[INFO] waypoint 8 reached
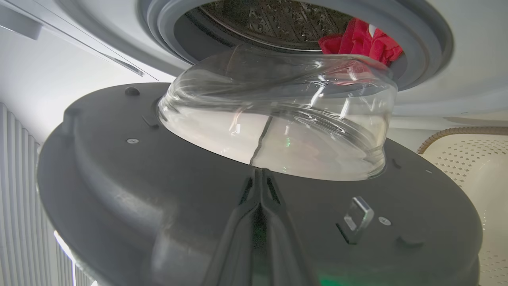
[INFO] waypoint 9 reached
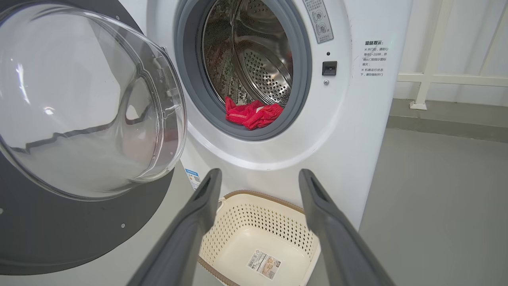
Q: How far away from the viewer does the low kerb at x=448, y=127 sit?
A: Approx. 89.2 centimetres.
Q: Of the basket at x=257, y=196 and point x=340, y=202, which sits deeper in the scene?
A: The basket at x=257, y=196.
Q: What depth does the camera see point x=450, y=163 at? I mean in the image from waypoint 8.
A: Approx. 51.0 centimetres.
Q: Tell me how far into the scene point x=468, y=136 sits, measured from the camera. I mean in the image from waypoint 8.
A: Approx. 46.9 centimetres.
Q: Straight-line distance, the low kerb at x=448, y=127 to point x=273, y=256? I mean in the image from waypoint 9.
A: Approx. 103.7 centimetres.
